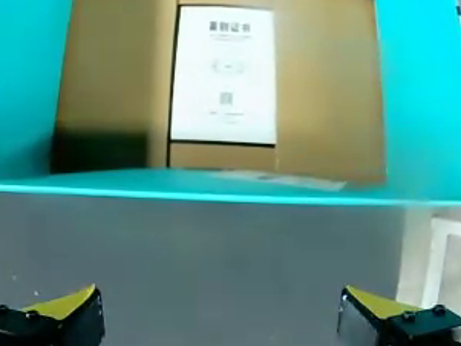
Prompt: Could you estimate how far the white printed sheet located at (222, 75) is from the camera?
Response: 0.346 m

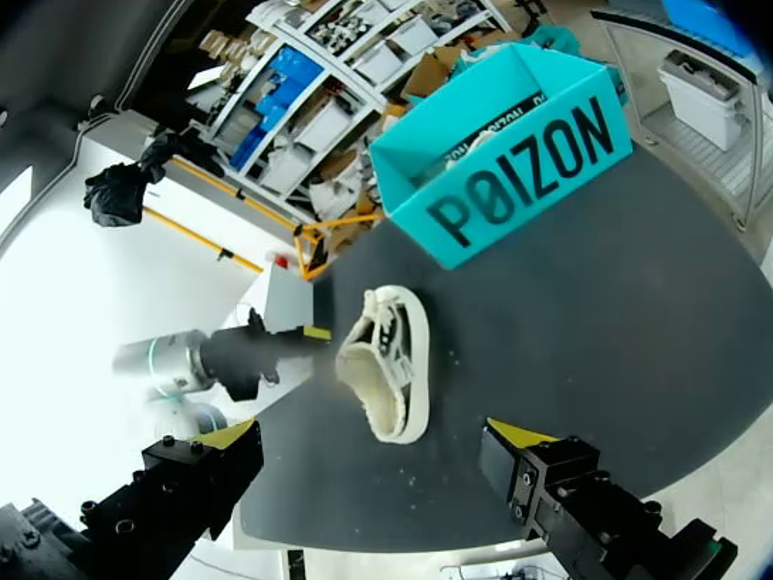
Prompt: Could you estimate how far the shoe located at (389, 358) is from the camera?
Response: 0.400 m

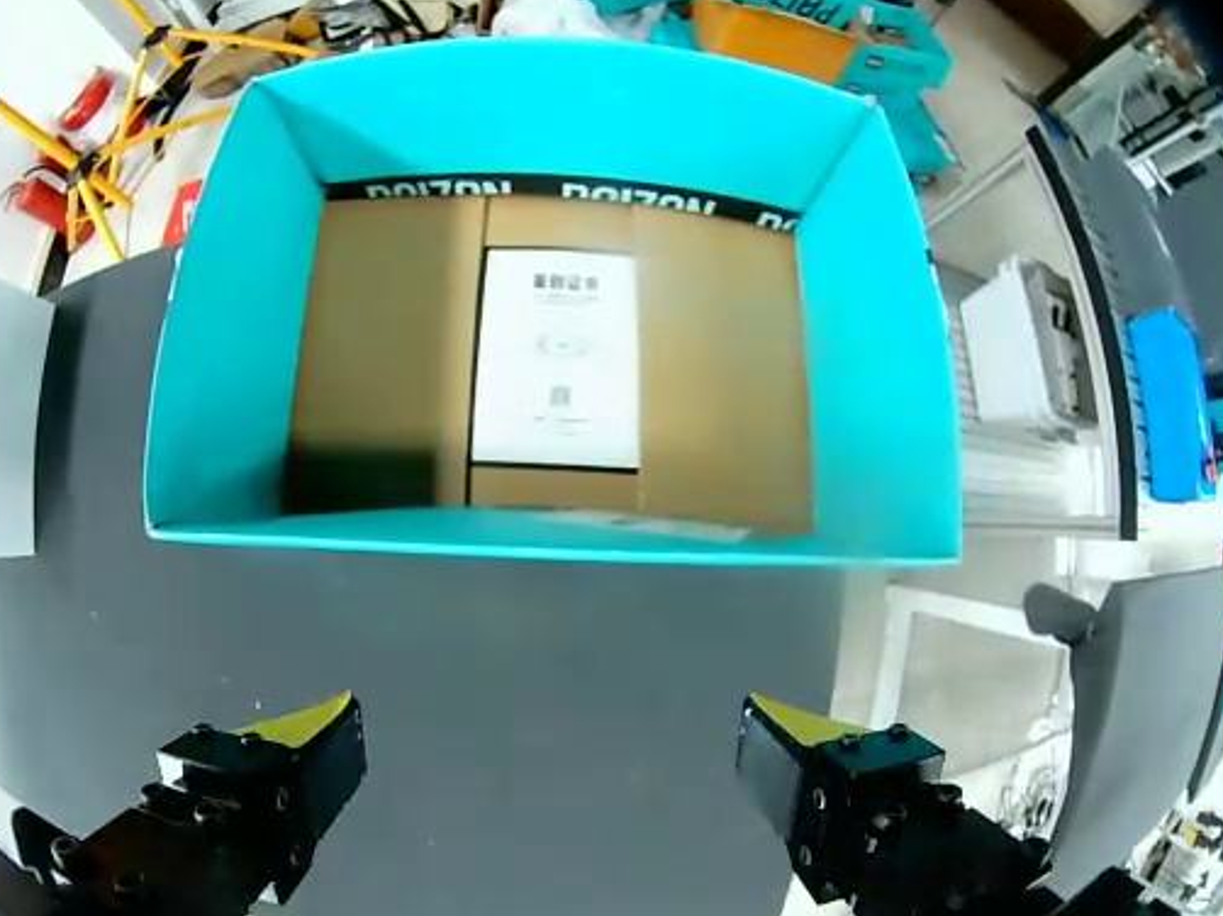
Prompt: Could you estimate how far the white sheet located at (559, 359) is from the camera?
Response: 0.346 m

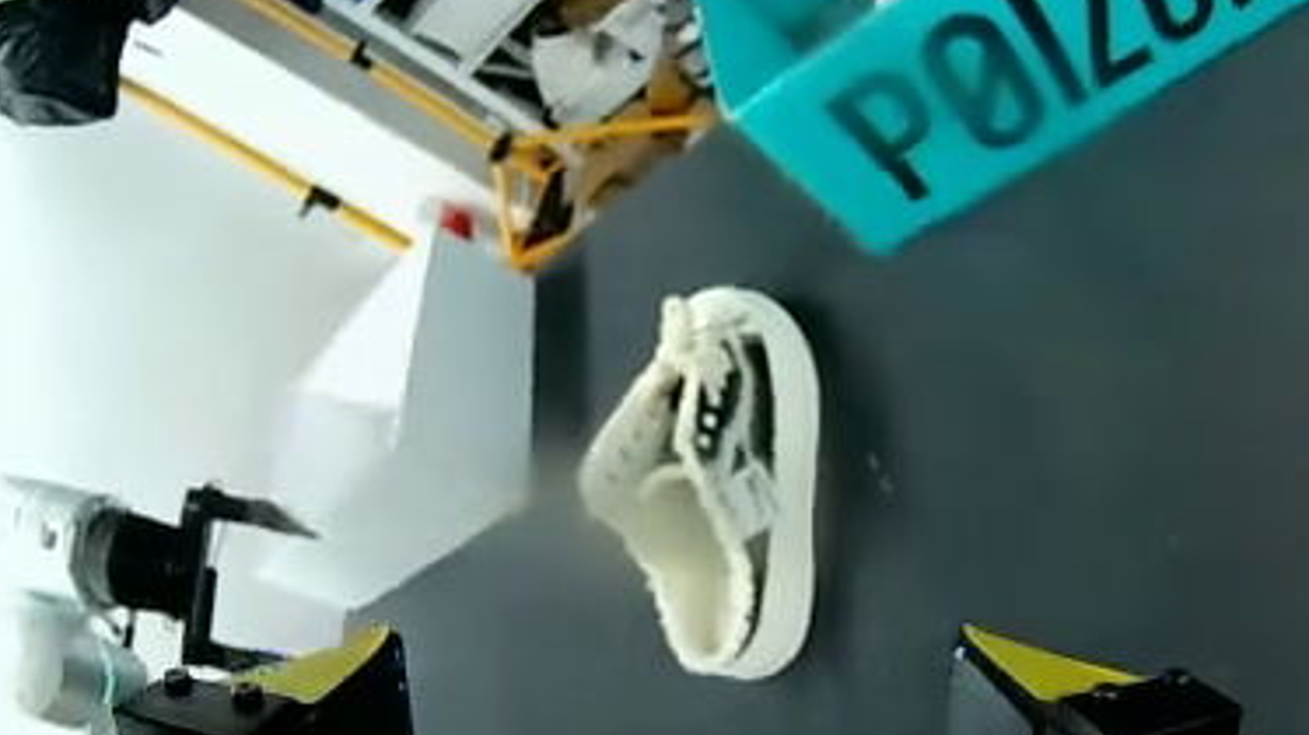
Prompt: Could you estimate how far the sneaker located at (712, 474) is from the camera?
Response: 0.391 m

